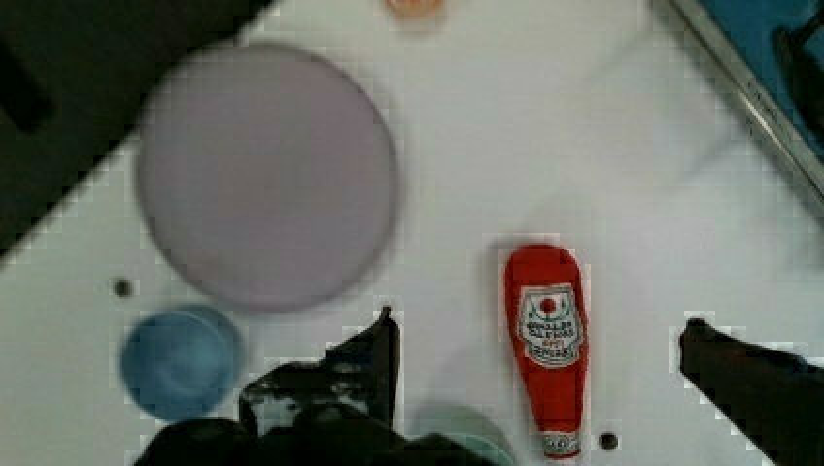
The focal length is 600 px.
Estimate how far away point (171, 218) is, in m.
0.516
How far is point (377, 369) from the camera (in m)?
0.123
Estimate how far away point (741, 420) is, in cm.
14.4
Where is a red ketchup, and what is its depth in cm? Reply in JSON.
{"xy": [541, 278], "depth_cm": 51.1}
